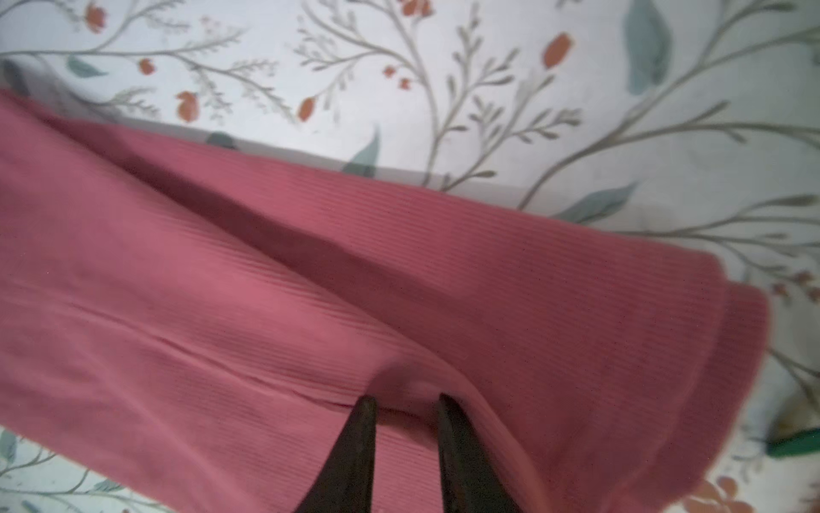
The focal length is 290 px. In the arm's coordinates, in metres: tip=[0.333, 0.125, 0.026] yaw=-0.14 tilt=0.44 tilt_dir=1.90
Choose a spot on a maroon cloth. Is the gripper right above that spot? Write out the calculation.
Maroon cloth: at (223, 291)
Spot straight below the gripper: (410, 409)
Gap right in the picture ~ -0.073 m
Gap up in the picture ~ 0.035 m
Picture right, in the arm's axes = (cos(yaw), sin(yaw)) = (cos(-0.14), sin(-0.14)) = (0.990, -0.140)
Picture up, in the arm's axes = (-sin(yaw), cos(yaw)) = (0.140, 0.990)
Move = gap right * picture right + gap up * picture up = -0.073 * (0.990, -0.140) + 0.035 * (0.140, 0.990) = (-0.067, 0.045) m
Target = tip + move = (0.333, 0.125) + (-0.067, 0.045) = (0.266, 0.170) m
Distance to move = sqrt((-0.067)**2 + 0.045**2) = 0.081 m
Lined up (within 0.02 m)? 0.081 >= 0.02, so no
